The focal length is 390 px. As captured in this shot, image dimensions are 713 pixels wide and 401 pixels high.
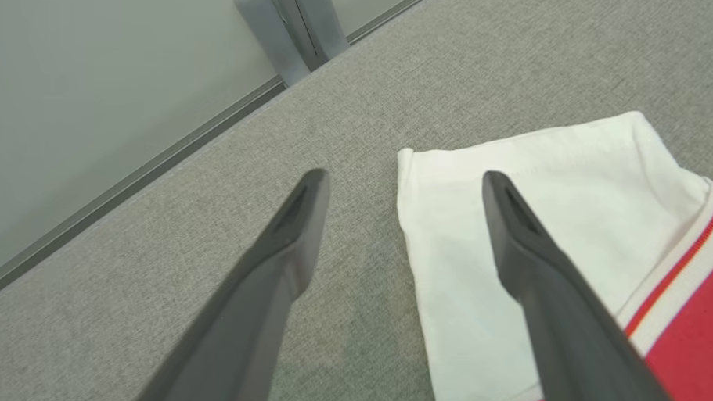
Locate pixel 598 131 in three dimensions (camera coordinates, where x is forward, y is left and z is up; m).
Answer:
(0.166, -0.113, 0.032)

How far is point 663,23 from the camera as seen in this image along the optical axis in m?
0.195

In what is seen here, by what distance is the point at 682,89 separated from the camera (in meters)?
0.179

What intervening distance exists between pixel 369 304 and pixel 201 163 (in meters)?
0.128

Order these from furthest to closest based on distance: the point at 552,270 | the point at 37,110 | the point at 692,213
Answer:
the point at 37,110, the point at 692,213, the point at 552,270

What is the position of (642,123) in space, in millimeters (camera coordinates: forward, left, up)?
(159, -131, 34)

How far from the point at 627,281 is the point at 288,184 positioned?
0.532 feet

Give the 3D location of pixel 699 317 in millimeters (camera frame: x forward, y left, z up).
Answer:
(145, -139, -49)

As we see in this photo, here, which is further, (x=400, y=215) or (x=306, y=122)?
(x=306, y=122)

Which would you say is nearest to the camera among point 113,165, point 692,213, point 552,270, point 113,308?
point 552,270

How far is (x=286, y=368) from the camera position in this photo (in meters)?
0.173

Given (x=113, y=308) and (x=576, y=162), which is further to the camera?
(x=113, y=308)

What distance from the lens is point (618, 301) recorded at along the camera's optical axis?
15.0 cm

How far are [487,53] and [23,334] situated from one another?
288 millimetres

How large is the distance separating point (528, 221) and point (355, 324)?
109mm

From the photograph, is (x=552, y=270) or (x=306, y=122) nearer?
(x=552, y=270)

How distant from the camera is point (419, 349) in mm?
165

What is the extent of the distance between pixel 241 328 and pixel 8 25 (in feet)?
1.390

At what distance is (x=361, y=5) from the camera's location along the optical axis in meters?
0.540

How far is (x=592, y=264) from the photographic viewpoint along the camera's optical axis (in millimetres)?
155

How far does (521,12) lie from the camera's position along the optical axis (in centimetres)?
21.8

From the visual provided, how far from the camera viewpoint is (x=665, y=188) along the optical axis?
152 mm

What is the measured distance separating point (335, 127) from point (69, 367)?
17.1 centimetres
